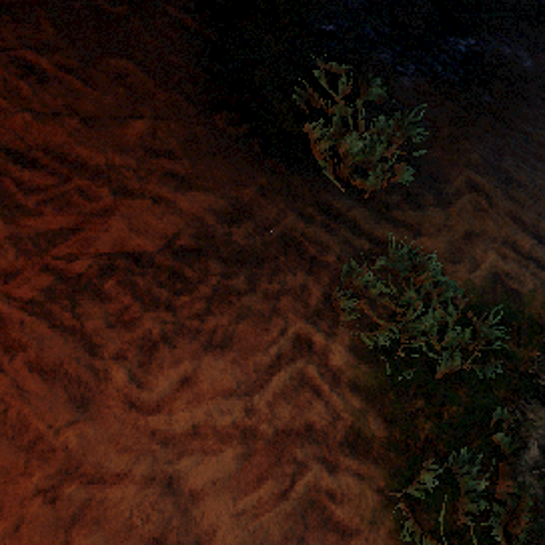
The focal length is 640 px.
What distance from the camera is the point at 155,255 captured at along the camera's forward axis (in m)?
3.15

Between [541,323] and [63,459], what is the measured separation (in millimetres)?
2816

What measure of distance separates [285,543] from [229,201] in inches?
68.3

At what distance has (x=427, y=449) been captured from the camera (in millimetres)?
3088

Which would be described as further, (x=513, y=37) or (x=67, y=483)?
(x=513, y=37)

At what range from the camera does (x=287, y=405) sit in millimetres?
2938

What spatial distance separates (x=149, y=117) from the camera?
3.58 meters

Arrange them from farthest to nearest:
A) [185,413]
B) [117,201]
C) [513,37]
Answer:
[513,37] > [117,201] > [185,413]

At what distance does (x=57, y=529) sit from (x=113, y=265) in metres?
1.14

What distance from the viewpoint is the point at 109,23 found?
12.7 ft

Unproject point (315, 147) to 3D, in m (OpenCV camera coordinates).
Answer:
(0.29, -0.76, 3.94)

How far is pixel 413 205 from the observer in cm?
402

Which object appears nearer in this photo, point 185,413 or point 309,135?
point 185,413

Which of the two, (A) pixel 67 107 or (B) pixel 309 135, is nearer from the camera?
(A) pixel 67 107

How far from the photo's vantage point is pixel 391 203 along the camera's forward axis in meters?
3.96

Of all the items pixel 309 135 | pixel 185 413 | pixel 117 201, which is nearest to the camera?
pixel 185 413

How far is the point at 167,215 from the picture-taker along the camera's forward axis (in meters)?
3.30

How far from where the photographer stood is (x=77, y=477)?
8.26 feet

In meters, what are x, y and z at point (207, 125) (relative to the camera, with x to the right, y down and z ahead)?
(-0.33, -0.82, 3.73)

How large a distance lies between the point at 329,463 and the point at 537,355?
1.58m

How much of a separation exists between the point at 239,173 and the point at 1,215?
1.20m

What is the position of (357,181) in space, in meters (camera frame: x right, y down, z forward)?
(0.54, -0.55, 3.85)

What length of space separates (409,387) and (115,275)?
1.53 meters
